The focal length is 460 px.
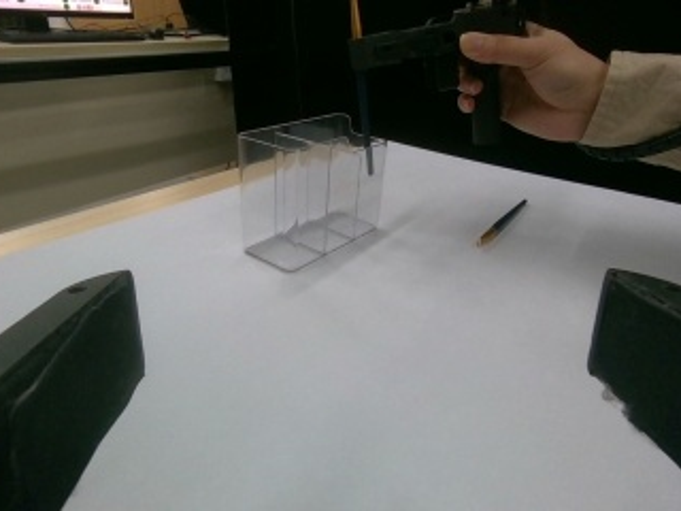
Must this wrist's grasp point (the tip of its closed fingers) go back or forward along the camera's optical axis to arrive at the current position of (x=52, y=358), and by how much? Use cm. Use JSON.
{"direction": "back", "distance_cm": 4.9}

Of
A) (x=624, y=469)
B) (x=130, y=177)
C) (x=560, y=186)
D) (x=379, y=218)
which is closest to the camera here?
(x=624, y=469)

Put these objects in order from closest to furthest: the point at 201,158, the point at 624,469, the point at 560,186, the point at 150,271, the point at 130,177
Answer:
the point at 624,469 < the point at 150,271 < the point at 560,186 < the point at 130,177 < the point at 201,158

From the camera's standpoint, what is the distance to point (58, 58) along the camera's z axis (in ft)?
3.346

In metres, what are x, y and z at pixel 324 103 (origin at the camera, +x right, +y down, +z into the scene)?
(-0.054, -0.495, 1.497)

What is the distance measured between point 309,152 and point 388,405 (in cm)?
18.0

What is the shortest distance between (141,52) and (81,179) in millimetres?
498

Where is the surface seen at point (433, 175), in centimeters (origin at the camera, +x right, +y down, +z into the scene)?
(12.0, -10.4, 60.8)

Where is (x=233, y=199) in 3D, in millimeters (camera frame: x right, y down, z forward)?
(-117, -61, 494)

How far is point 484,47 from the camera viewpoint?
1.124 feet

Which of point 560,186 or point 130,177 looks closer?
point 560,186

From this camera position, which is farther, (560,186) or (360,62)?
(560,186)

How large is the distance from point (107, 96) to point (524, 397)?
161.8 cm

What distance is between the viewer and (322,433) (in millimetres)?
228

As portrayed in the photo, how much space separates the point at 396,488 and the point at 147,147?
5.621 ft

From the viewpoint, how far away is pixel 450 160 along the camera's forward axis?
67.6 cm

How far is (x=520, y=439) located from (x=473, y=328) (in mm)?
92

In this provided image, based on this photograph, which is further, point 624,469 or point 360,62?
point 360,62

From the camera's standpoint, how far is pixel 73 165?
1448 millimetres

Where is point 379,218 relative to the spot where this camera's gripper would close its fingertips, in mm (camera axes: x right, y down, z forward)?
(34, -44, 360)

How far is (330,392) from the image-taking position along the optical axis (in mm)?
253

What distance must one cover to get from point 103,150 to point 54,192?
0.709ft

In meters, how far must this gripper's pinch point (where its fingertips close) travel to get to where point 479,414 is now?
0.169

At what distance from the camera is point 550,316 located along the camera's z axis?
335 millimetres

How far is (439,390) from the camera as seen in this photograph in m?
0.260

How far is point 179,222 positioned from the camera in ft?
1.415

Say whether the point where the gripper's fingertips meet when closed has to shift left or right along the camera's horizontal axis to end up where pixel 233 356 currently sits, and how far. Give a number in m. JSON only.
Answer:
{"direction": "left", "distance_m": 0.069}
